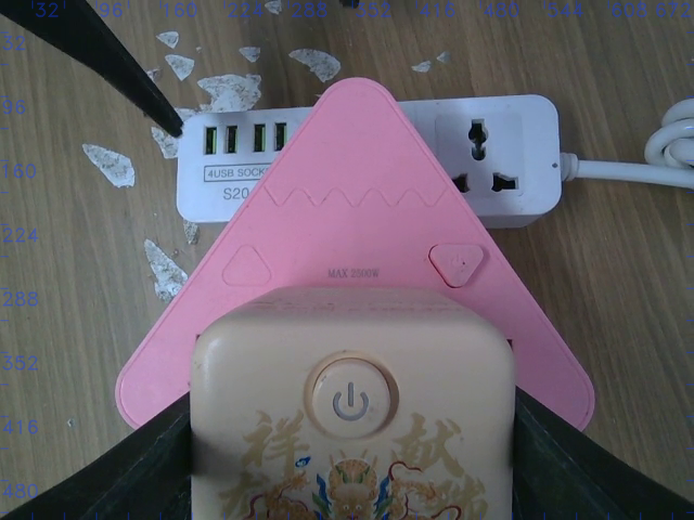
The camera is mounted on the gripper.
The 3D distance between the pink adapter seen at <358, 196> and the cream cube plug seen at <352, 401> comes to 3.0 in.
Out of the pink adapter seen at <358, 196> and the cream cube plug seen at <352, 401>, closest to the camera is the cream cube plug.
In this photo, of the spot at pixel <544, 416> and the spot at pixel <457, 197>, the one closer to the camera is the spot at pixel <544, 416>.
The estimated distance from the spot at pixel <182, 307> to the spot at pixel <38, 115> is 7.0 in.
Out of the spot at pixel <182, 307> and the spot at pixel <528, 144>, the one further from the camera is the spot at pixel <528, 144>.
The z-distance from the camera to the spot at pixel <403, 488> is 2.8 in.
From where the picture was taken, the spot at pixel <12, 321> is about 8.7 in away.
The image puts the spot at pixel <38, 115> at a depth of 9.0 in.
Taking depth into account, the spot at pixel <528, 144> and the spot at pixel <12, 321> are 10.4 in apart.
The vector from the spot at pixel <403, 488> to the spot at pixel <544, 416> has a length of 1.1 in.
